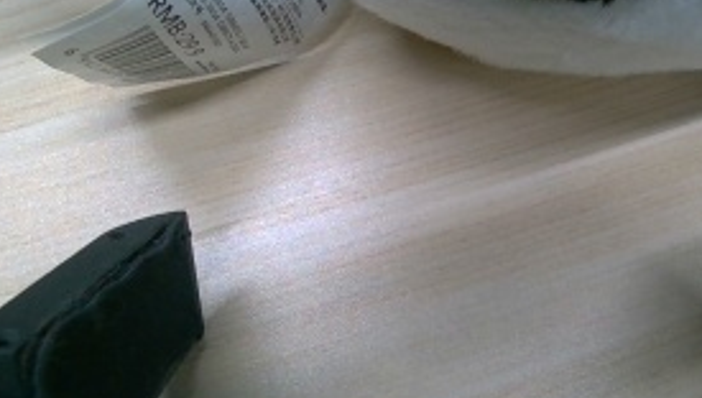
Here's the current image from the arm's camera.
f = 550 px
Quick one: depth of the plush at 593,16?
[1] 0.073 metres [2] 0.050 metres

1

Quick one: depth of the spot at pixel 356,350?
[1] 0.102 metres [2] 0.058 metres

1

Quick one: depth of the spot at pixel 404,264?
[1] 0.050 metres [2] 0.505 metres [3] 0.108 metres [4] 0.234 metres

3

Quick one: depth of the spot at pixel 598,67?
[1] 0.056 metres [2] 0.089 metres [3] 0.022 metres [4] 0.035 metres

2

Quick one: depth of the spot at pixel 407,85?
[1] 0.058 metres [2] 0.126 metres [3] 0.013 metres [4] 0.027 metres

2

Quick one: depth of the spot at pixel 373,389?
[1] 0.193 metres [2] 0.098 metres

2

